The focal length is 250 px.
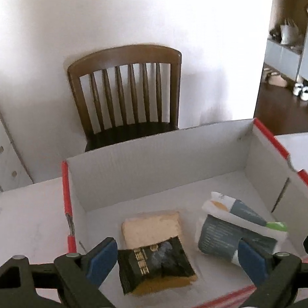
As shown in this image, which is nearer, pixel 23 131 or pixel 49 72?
pixel 49 72

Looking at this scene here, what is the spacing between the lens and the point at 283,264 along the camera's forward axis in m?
0.08

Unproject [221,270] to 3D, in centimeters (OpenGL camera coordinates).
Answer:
(8.3, -14.5, -27.5)

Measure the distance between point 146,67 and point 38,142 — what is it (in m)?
0.58

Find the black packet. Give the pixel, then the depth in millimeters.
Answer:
[155,265], 238 millimeters

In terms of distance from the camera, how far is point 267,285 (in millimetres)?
68

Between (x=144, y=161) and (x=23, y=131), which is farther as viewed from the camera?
(x=23, y=131)

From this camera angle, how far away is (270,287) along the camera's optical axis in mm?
66

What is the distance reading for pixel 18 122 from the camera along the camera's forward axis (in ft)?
3.17

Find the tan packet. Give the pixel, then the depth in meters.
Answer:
[151, 230], 0.303 meters

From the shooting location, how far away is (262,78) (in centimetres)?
242.8

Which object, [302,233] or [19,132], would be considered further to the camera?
[19,132]

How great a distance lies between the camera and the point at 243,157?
382 millimetres

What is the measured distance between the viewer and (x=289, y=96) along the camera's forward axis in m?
2.22

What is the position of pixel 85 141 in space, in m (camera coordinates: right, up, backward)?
(-0.324, 0.064, -1.142)

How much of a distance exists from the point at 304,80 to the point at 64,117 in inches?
93.44

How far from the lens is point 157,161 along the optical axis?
338 mm

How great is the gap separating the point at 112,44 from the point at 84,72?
0.510ft

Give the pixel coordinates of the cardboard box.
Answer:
(167, 161)

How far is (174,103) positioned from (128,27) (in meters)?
0.38
